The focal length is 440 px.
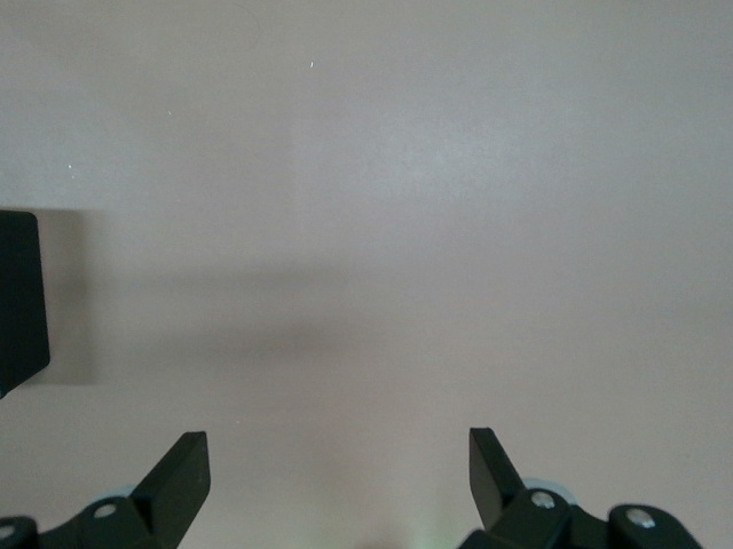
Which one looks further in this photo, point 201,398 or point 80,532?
point 201,398

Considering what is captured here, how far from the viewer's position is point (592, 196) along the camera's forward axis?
600mm

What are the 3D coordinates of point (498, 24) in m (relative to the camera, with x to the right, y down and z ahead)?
(0.166, -0.323, 0.563)

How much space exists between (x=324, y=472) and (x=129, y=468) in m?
0.294

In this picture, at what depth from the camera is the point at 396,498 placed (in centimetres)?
67.5

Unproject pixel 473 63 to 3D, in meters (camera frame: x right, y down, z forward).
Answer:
(0.135, -0.276, 0.571)

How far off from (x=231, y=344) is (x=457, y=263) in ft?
1.112

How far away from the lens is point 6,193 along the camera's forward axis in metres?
0.592

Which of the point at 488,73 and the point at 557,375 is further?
the point at 557,375

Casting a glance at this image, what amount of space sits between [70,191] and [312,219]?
1.078 ft

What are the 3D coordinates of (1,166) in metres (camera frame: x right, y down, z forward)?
(-0.491, -0.147, 0.587)

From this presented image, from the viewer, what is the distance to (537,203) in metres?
0.601

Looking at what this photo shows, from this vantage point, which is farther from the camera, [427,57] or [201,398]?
[201,398]

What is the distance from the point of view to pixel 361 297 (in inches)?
24.48

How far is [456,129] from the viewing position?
23.01 inches

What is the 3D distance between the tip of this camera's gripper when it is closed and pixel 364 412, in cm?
50.6

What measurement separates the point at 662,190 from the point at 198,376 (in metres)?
0.700

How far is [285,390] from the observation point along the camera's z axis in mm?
644

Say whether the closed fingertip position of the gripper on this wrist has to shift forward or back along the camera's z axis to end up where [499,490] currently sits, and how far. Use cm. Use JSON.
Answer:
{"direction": "back", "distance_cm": 4.8}

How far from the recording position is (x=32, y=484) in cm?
66.6

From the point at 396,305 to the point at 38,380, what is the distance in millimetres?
532

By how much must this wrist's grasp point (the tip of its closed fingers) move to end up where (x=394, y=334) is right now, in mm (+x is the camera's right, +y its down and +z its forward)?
(46, 23, 467)

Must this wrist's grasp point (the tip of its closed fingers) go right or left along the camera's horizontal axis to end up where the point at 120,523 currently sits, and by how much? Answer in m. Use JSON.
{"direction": "left", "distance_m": 0.046}

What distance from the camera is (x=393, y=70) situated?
572 mm

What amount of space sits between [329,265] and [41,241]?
0.396m
